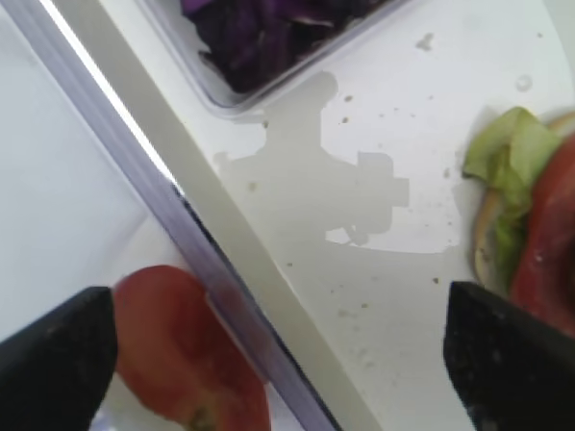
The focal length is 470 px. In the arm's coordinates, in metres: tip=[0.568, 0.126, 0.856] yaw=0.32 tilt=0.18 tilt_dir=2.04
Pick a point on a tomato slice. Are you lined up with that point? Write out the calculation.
Tomato slice: at (179, 363)
Going straight down, the gripper lands at: (283, 244)
Error right in the image ≈ -0.033 m
Error up in the image ≈ -0.026 m
Image right, in the arm's axes = (cos(yaw), sin(yaw)) = (cos(0.32), sin(0.32)) = (0.949, 0.315)
Image up, in the arm's axes = (-sin(yaw), cos(yaw)) = (-0.315, 0.949)
Move = error right × image right + error up × image up = -0.033 × (0.949, 0.315) + (-0.026) × (-0.315, 0.949) = (-0.023, -0.035) m
New position = tip + move = (0.568, 0.126) + (-0.023, -0.035) = (0.545, 0.091) m
Distance to move = √((-0.023)² + (-0.035)²) = 0.042 m
Lined up (within 0.02 m)? 0.042 ≥ 0.02, so no
